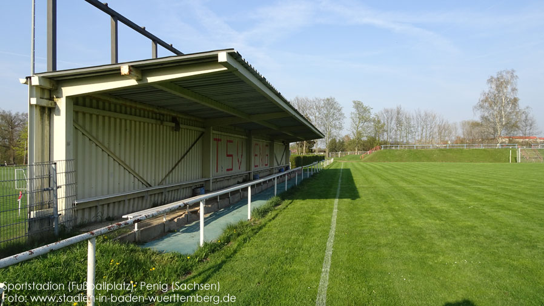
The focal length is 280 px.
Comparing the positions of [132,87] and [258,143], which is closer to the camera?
[132,87]

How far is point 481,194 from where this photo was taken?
11000 millimetres

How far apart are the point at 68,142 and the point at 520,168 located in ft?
108

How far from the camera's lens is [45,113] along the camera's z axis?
5.48m

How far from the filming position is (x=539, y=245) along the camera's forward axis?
5062 millimetres

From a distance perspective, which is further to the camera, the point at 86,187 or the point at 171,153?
the point at 171,153

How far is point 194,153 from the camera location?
1023 cm

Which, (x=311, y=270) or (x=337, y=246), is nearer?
(x=311, y=270)

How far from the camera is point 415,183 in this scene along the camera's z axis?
50.0ft

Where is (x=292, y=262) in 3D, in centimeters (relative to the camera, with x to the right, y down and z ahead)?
(31, 165, 419)

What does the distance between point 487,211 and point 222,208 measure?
7.87 meters

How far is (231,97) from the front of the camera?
7941mm

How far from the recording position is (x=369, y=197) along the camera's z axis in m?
10.6

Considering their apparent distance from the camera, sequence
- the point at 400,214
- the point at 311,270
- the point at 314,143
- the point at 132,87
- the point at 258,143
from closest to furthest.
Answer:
the point at 311,270 → the point at 132,87 → the point at 400,214 → the point at 258,143 → the point at 314,143

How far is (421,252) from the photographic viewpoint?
182 inches

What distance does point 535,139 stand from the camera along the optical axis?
55594 millimetres

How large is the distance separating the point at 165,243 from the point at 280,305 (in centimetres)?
306

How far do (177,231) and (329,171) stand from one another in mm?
20727

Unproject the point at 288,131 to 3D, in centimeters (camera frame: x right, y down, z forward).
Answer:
(99, -130, 1705)

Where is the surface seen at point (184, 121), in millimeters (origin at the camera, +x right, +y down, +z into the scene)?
(-3006, -1082, 9539)

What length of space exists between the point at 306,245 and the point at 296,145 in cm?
5237

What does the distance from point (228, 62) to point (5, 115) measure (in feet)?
157

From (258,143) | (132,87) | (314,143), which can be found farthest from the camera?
(314,143)
